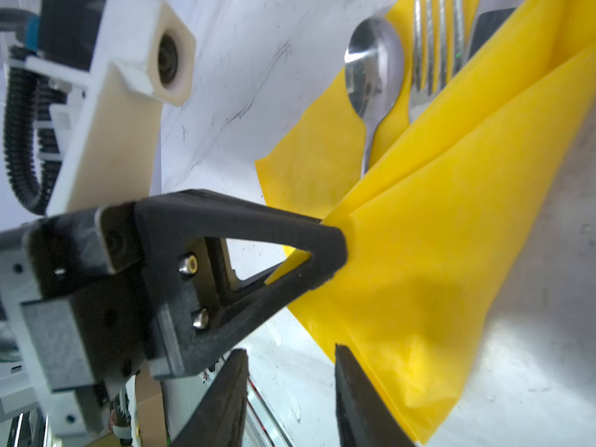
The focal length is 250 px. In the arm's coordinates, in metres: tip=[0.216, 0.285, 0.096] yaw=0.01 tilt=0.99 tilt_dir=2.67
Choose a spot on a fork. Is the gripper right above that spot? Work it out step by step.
Fork: pixel (424, 86)
Where the gripper would land: (396, 305)
Gap right in the image ≈ 0.013 m
Gap up in the image ≈ 0.106 m
Image right, in the arm's axes = (cos(yaw), sin(yaw)) = (cos(0.01), sin(0.01)) = (1.000, 0.010)
Image up, in the arm's axes = (-sin(yaw), cos(yaw)) = (-0.010, 1.000)
Move = gap right × image right + gap up × image up = 0.013 × (1.000, 0.010) + 0.106 × (-0.010, 1.000) = (0.012, 0.106) m
Goal = tip + move = (0.216, 0.285) + (0.012, 0.106) = (0.228, 0.391) m
Length of the move = √(0.012² + 0.106²) = 0.107 m
Lined up (within 0.02 m)? 0.107 ≥ 0.02, so no
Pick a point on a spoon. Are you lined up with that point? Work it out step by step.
Spoon: pixel (374, 51)
Where the gripper would land: (396, 305)
Gap right in the image ≈ -0.004 m
Gap up in the image ≈ 0.124 m
Image right, in the arm's axes = (cos(yaw), sin(yaw)) = (cos(0.01), sin(0.01)) = (1.000, 0.010)
Image up, in the arm's axes = (-sin(yaw), cos(yaw)) = (-0.010, 1.000)
Move = gap right × image right + gap up × image up = -0.004 × (1.000, 0.010) + 0.124 × (-0.010, 1.000) = (-0.005, 0.124) m
Goal = tip + move = (0.216, 0.285) + (-0.005, 0.124) = (0.211, 0.409) m
Length of the move = √((-0.005)² + 0.124²) = 0.124 m
Lined up (within 0.02 m)? 0.124 ≥ 0.02, so no
